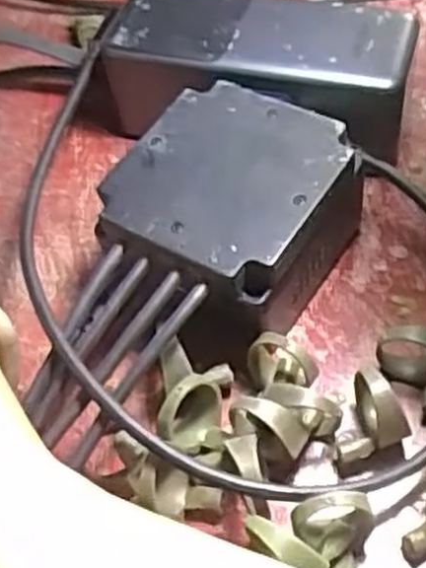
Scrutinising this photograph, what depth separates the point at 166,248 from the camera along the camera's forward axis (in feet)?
0.857

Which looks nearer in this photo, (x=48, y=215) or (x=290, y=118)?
(x=290, y=118)

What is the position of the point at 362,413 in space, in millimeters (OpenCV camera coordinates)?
(52, 45, 263)

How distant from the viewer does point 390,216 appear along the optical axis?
1.051 feet

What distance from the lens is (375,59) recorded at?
306 millimetres

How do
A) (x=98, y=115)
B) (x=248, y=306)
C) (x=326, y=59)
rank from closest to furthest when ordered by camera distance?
(x=248, y=306), (x=326, y=59), (x=98, y=115)

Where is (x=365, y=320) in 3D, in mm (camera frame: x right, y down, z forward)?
(58, 14, 290)

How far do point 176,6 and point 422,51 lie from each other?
13.2 centimetres

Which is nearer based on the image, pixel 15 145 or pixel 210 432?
pixel 210 432

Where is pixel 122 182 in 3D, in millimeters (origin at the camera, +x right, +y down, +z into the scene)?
(-31, -36, 278)

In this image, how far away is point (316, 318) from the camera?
0.294m

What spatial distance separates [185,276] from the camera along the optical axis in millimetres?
260

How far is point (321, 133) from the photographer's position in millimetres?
278

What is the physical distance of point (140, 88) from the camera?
0.334m

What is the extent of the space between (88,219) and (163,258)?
8.7 centimetres

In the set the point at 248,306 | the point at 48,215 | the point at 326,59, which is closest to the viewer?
the point at 248,306

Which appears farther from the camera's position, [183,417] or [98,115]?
[98,115]

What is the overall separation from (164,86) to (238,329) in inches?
4.67

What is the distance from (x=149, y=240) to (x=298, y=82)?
0.313 ft

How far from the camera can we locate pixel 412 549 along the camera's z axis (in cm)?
23.2

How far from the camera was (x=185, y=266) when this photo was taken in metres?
0.259

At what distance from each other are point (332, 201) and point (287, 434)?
0.085 m
